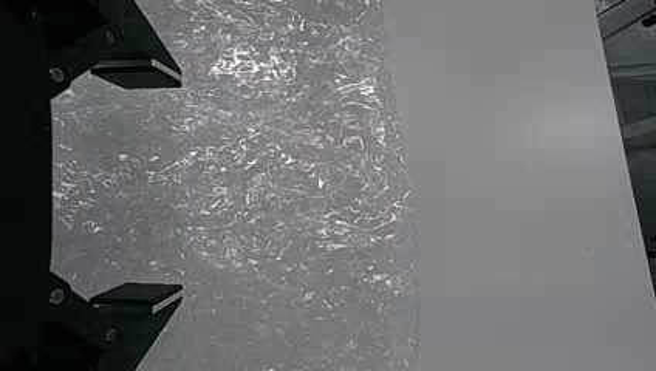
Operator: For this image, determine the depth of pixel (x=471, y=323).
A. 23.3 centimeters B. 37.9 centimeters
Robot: A.
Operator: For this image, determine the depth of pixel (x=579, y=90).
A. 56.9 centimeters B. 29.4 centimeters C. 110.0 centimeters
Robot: B.
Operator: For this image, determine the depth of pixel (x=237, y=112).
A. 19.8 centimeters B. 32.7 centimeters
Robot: A.
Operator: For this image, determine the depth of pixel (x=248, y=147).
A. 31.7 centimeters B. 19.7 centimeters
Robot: B.
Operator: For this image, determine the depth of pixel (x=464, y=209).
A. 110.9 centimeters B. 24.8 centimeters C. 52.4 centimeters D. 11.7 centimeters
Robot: B.
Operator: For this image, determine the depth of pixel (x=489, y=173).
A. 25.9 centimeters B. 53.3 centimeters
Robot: A.
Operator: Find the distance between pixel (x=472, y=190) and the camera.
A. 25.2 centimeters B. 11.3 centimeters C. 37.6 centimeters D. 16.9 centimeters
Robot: A.
